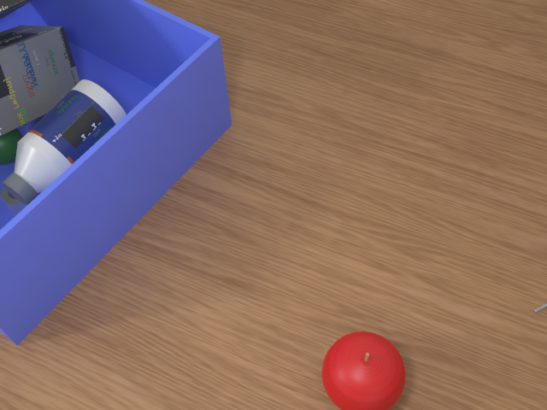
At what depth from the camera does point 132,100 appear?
71.2cm

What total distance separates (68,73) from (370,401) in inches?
17.06

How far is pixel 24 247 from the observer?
1.653ft

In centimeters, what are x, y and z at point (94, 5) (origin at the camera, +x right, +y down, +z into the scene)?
(-18.5, -20.6, 67.5)

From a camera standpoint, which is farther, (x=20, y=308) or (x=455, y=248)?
(x=455, y=248)

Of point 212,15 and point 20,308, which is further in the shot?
point 212,15

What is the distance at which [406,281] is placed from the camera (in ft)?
1.898

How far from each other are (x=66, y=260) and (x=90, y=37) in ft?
0.958

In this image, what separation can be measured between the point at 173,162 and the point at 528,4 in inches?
18.60

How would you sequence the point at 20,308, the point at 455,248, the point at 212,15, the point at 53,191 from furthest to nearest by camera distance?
1. the point at 212,15
2. the point at 455,248
3. the point at 20,308
4. the point at 53,191

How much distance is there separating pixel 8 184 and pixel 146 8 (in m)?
0.207

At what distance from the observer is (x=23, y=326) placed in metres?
0.552

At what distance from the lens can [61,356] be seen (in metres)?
0.551

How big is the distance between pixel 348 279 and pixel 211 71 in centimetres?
22.9

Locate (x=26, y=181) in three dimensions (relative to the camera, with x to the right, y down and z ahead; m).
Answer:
(-0.223, -0.021, 0.588)

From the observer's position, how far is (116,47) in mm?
709

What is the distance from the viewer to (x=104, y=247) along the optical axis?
59.8 centimetres

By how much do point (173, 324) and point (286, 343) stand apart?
0.325ft

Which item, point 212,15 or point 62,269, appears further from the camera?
point 212,15

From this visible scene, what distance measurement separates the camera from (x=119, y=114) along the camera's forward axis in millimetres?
623

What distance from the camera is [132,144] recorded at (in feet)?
1.833

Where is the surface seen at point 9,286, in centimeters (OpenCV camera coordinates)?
(-20.6, 6.4, 51.2)

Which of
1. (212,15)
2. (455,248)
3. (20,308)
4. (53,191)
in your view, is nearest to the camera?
(53,191)
